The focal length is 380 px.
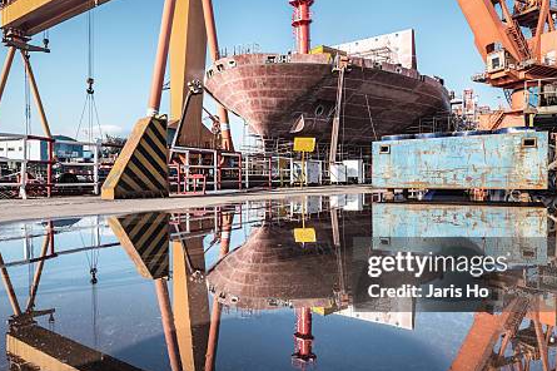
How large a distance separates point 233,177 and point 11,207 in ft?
40.0

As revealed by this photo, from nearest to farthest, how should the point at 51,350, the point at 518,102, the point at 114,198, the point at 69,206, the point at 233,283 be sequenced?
the point at 51,350 < the point at 233,283 < the point at 69,206 < the point at 114,198 < the point at 518,102

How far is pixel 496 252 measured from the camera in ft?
8.54

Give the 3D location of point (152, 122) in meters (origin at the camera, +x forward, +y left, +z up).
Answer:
(8.49, 2.78, 1.39)

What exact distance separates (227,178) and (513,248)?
15.7 m

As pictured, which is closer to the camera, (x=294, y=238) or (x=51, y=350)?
(x=51, y=350)

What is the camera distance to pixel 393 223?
13.4ft

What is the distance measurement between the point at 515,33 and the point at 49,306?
25.1 meters

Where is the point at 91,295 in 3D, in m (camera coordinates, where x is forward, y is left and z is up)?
(1.84, 0.89, -0.52)

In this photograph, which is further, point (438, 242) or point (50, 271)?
point (438, 242)

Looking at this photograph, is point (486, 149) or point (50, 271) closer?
point (50, 271)

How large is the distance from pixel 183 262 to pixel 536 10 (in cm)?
2743

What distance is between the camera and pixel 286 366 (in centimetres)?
109

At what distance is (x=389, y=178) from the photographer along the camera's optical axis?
29.2 feet

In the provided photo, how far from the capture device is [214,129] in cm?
2128

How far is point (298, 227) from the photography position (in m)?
4.06

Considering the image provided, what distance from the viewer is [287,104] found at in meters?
17.6

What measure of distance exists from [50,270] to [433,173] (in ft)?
25.1

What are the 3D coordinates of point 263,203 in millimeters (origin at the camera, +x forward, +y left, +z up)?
(7303, 284, -349)

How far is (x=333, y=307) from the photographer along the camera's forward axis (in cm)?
156

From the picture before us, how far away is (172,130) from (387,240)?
13.4m

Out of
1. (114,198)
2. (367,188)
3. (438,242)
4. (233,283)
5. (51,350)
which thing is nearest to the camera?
(51,350)

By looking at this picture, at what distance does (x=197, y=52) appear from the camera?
15811mm
